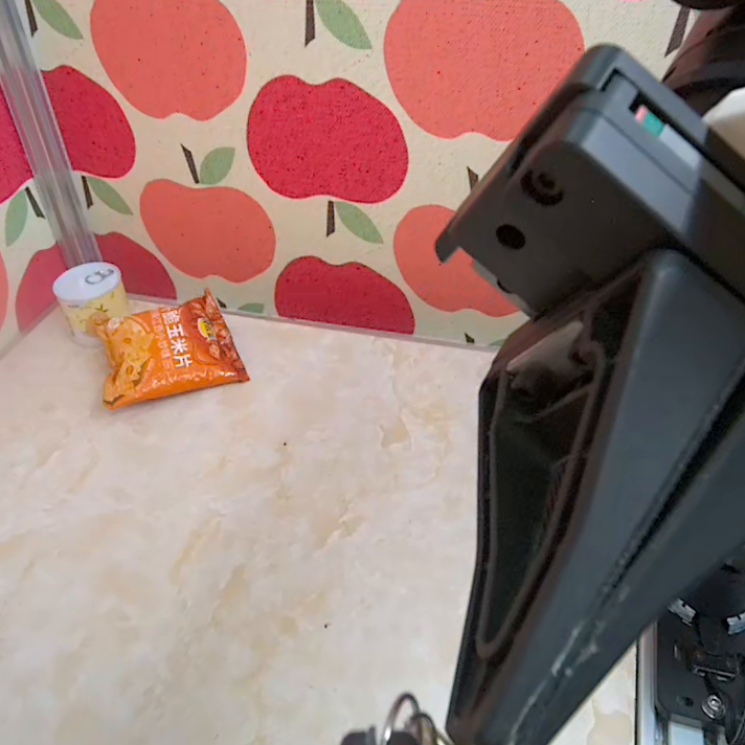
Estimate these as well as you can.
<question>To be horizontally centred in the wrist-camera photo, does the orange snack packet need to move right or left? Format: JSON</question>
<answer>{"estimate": "right"}</answer>
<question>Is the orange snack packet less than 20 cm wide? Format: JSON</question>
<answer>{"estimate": true}</answer>
